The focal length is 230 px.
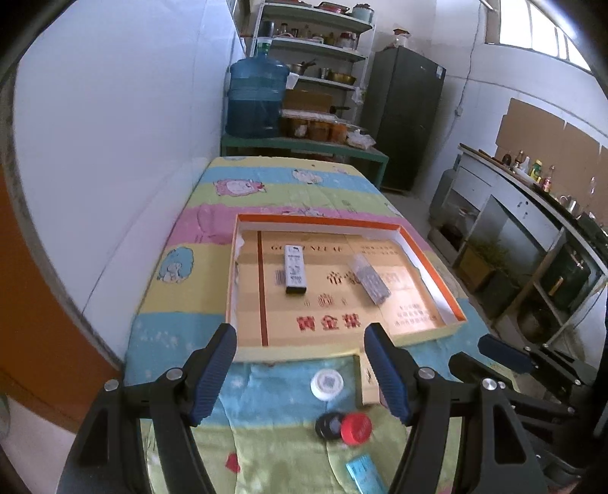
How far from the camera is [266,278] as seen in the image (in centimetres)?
29.2

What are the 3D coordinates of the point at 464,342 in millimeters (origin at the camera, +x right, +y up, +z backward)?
(234, -110, -260)

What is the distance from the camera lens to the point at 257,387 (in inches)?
7.54

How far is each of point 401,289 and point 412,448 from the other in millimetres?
301

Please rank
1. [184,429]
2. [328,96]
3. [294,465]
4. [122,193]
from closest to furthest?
[184,429] → [294,465] → [122,193] → [328,96]

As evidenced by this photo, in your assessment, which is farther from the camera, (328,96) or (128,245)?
(328,96)

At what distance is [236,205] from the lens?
433 mm

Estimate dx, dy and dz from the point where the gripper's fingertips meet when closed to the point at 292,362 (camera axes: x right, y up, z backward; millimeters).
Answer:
(-8, -61, -86)

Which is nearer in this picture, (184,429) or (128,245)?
(184,429)

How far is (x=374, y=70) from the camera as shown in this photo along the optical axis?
1.503 metres

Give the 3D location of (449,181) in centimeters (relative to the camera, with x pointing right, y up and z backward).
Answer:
(107.4, 61.2, -135.8)

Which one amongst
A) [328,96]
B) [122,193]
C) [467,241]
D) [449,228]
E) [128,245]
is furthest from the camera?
[449,228]

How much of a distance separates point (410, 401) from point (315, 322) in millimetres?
199

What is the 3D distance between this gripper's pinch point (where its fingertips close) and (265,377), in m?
0.105

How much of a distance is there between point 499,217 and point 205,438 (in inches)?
65.95

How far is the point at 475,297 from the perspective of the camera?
110.9 cm

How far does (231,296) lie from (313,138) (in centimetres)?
99.5

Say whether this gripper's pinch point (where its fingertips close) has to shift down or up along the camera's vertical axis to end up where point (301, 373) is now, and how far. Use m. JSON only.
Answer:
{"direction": "down", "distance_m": 0.070}

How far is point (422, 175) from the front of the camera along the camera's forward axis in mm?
2062

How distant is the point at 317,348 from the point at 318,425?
0.236 ft

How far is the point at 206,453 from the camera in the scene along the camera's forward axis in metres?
0.134

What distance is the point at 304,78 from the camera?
59.21 inches

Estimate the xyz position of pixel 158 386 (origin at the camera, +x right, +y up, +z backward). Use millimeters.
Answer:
(-50, -42, -62)

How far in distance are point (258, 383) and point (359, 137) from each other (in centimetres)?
113.5

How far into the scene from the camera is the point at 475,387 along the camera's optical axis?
6.1cm

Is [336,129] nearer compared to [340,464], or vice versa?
[340,464]

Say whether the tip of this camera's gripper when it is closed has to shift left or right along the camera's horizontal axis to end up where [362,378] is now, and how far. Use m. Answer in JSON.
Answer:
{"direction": "right", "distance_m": 0.058}
